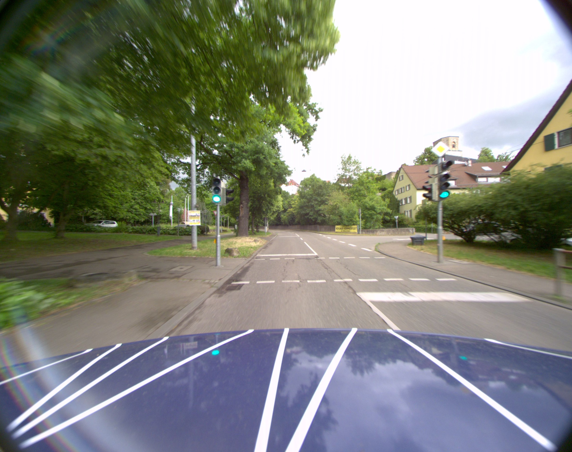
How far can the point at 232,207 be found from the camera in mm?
27519

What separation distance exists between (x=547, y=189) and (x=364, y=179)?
31.7 meters

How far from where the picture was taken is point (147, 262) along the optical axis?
8538 millimetres

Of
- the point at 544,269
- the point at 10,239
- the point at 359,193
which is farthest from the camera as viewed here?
the point at 359,193

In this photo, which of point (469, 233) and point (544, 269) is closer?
point (544, 269)

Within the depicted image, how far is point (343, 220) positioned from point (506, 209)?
24.0m

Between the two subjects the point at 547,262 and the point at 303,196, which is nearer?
the point at 547,262

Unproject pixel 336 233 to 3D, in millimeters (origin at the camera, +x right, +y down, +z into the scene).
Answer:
(7826, 866, 31698)

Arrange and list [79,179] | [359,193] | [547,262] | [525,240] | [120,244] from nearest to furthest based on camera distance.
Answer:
1. [547,262]
2. [525,240]
3. [79,179]
4. [120,244]
5. [359,193]

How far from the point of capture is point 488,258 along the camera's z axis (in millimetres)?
8783

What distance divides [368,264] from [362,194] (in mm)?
32002

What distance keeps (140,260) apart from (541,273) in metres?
14.3

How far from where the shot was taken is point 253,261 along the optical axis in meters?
9.79

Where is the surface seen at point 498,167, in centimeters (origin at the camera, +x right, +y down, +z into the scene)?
(4188, -1199, 3978)

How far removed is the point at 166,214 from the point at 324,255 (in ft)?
183

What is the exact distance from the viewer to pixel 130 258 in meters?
9.67

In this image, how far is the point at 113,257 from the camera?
9.66 m

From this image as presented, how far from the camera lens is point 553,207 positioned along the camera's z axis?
738cm

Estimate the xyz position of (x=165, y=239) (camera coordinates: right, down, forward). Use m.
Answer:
(-10.99, 1.01, 18.13)

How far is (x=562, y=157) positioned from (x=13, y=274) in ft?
109

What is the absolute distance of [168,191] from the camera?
75.1 metres

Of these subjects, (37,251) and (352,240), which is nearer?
(37,251)

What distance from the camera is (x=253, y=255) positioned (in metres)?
11.3
